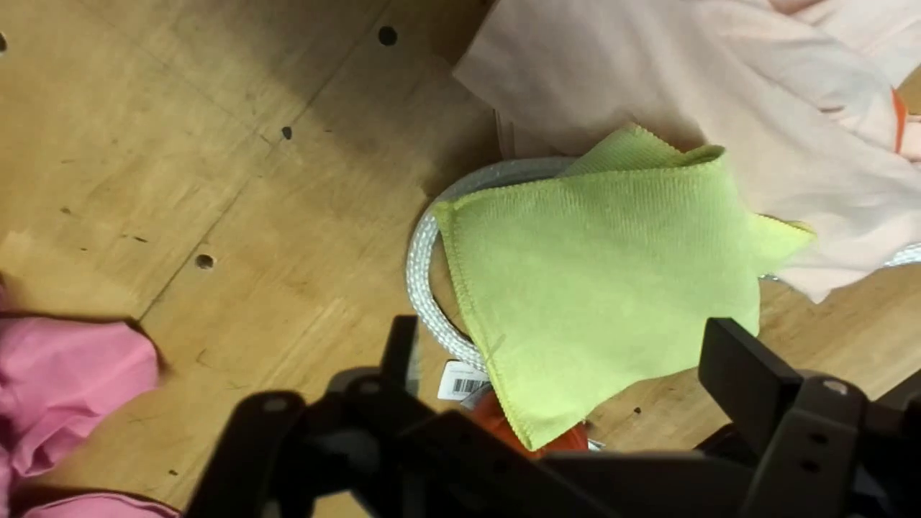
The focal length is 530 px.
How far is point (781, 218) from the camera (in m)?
0.262
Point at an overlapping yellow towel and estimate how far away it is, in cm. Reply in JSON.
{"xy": [619, 250], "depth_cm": 25.2}
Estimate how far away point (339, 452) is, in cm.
11.3
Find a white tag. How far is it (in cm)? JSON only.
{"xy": [462, 378], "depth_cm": 35.5}
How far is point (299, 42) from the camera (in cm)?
25.3
